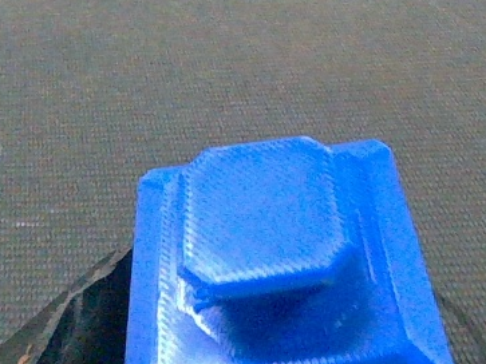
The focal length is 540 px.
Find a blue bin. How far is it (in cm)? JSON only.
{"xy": [287, 331], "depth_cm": 6.7}
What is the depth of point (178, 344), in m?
0.067
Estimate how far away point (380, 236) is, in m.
0.077
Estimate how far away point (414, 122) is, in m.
0.193
